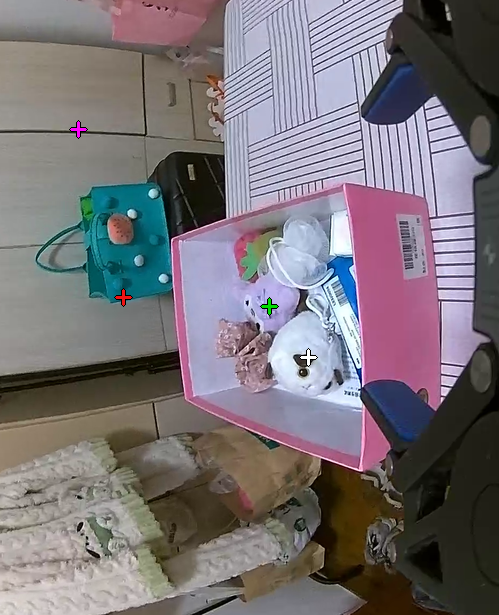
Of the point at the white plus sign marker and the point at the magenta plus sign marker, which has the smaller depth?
Checking the point at the white plus sign marker against the point at the magenta plus sign marker, the one with less depth is the point at the white plus sign marker.
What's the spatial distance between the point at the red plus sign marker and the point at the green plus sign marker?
Measured in 3D, the distance from the point at the red plus sign marker to the point at the green plus sign marker is 0.613 m.
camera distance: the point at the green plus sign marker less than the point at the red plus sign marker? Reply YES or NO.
YES
